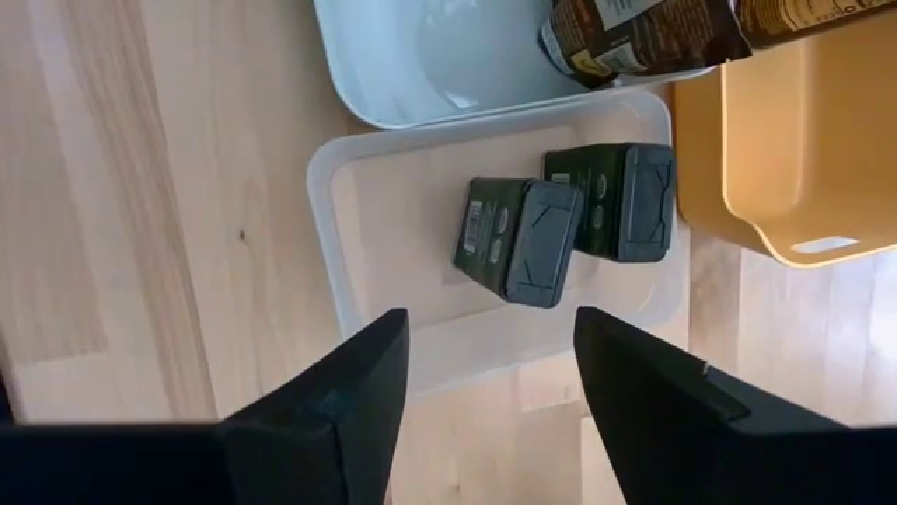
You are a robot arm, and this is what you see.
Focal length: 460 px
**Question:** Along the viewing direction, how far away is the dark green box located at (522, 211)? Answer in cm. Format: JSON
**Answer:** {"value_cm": 20.6}

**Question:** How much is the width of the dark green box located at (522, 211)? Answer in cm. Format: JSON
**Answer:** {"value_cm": 5.5}

